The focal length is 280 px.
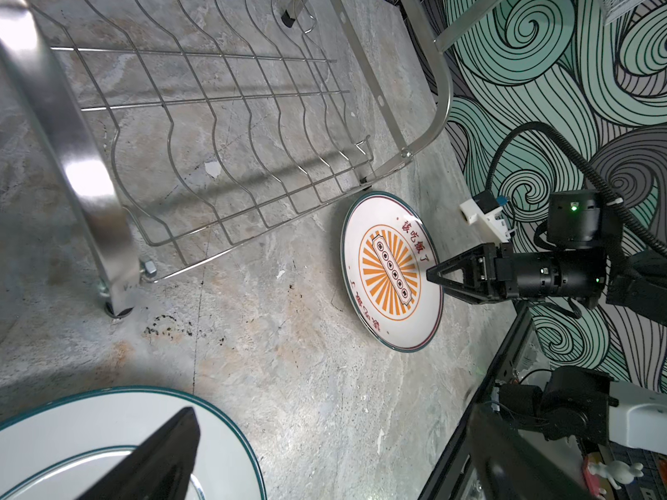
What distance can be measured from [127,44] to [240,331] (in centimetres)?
25.0

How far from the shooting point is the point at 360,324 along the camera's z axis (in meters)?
0.330

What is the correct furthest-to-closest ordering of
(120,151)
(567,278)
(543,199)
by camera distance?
(543,199)
(567,278)
(120,151)

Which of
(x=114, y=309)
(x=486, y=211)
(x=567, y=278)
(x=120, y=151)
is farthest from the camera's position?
(x=486, y=211)

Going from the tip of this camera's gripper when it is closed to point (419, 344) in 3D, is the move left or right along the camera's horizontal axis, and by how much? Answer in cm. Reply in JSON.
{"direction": "right", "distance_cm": 11.3}

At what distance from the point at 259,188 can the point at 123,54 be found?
14.7cm

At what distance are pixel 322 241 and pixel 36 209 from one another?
23.0 cm

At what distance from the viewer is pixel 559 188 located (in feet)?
1.944

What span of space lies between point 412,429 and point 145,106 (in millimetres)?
421

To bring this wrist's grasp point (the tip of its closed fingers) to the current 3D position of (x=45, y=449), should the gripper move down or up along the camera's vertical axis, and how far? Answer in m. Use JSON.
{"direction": "down", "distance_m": 0.053}

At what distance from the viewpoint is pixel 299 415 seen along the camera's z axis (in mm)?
254

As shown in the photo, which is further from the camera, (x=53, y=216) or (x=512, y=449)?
(x=53, y=216)

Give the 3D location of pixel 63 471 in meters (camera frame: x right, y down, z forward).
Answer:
(-0.156, 0.120, 0.159)

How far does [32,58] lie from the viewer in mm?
78

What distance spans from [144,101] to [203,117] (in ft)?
0.154

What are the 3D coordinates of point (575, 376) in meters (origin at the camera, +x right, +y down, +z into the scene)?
(0.338, 0.166, 0.386)

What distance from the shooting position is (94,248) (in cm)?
9.6

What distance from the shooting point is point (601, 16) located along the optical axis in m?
0.494

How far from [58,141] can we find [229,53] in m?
0.288

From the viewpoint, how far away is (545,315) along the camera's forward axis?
26.31 inches

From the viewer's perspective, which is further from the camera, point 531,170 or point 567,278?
point 531,170

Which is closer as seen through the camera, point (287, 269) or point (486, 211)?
point (287, 269)

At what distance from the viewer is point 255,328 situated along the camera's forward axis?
0.822ft

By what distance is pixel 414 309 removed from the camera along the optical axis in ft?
1.307

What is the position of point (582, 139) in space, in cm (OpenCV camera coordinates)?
(48.6, -20.0, 55.1)

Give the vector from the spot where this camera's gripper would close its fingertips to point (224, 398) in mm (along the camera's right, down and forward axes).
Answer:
(-86, 58, 128)

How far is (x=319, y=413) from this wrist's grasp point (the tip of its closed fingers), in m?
0.199
